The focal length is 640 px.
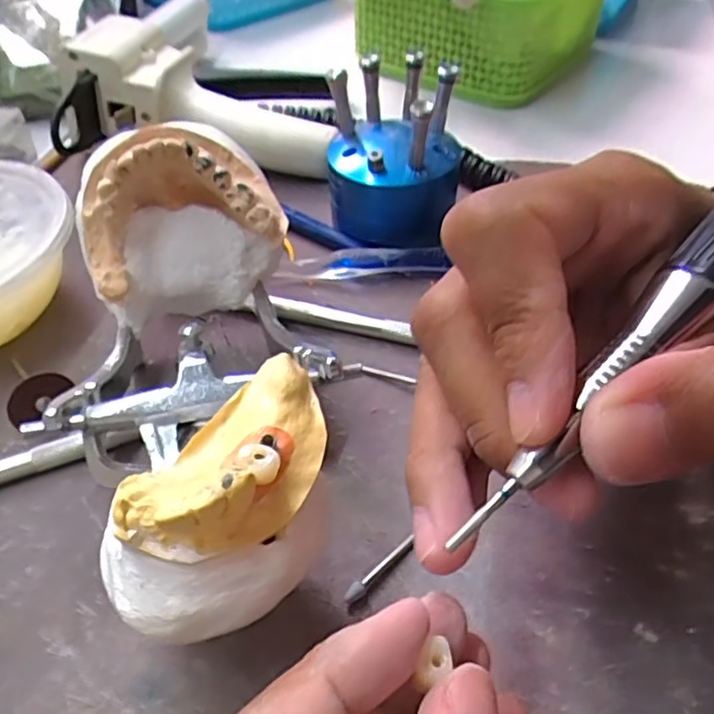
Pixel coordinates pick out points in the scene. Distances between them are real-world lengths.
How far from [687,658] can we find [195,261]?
0.639 ft

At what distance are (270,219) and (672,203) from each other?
0.125m

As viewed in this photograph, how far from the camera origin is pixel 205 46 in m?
0.471

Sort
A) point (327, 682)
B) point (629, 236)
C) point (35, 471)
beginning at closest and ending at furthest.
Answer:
point (327, 682) → point (629, 236) → point (35, 471)

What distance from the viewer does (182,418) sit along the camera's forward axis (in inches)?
7.72

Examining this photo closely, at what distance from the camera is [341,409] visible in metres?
0.231

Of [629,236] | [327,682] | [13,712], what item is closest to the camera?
[327,682]

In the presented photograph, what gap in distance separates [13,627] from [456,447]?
0.449 ft

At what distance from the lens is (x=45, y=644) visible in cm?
17.7

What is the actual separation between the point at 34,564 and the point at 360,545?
0.323ft

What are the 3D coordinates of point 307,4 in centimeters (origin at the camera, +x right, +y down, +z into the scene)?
(-4.2, -29.7, 53.7)

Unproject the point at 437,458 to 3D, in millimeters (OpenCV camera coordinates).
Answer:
(17, 22, 139)

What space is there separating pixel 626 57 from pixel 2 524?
47.8 centimetres

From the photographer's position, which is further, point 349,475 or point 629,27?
point 629,27

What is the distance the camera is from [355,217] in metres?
0.286

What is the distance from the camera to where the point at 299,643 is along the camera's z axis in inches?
6.95

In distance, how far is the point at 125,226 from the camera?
0.223 m

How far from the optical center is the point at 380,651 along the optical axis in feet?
0.372

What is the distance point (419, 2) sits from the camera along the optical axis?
0.383 m

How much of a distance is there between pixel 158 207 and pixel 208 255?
0.024 meters

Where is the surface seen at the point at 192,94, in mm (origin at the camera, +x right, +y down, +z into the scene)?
(-87, -138, 336)

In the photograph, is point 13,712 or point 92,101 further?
point 92,101
